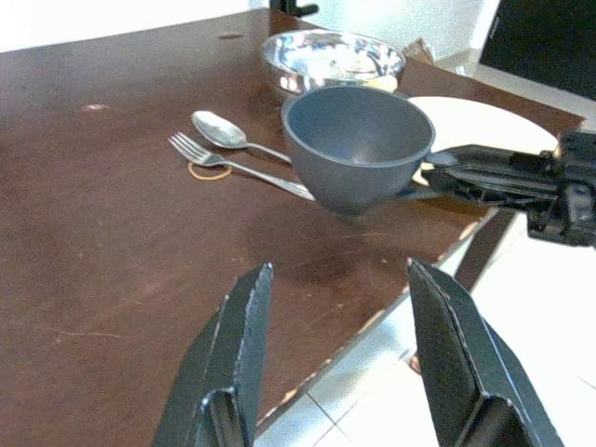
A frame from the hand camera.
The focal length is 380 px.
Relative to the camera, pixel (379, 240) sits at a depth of 0.316 m.
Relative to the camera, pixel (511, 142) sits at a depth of 0.451 m.
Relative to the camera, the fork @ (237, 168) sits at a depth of 0.386 m.
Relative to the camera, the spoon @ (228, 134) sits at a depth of 0.416 m.
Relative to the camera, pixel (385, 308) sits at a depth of 0.270 m.
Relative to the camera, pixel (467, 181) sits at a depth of 0.254 m.
